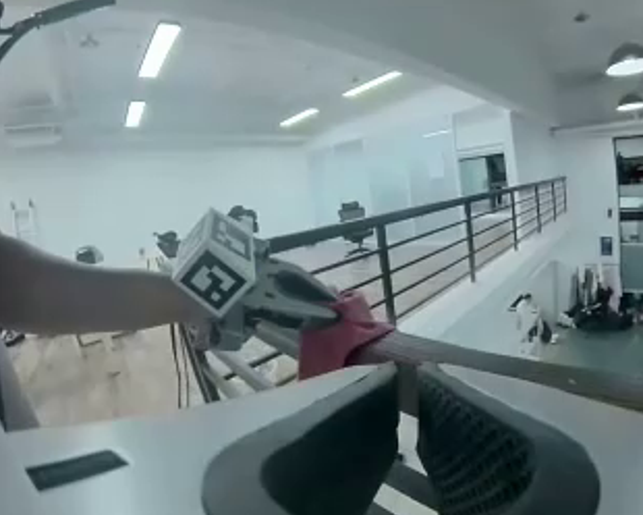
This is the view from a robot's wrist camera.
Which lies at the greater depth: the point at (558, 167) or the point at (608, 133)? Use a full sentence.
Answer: Between the point at (558, 167) and the point at (608, 133), the object deeper in the scene is the point at (558, 167).
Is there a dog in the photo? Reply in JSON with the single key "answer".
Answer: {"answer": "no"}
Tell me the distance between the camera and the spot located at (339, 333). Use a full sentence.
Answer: The depth at the spot located at (339, 333) is 0.40 m.
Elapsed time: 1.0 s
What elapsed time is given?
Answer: 1.0 s
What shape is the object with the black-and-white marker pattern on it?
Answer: A cube
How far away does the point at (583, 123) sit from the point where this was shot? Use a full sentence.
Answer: Along the camera's viewing axis, the point at (583, 123) is 4.99 m out.
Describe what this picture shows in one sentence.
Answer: A gripper camera looks out over a bright white indoor space with a dark metal railing, where another gripper bearing a patterned marker cube holds a red cloth against the rail.
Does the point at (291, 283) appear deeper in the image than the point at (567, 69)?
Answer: nope
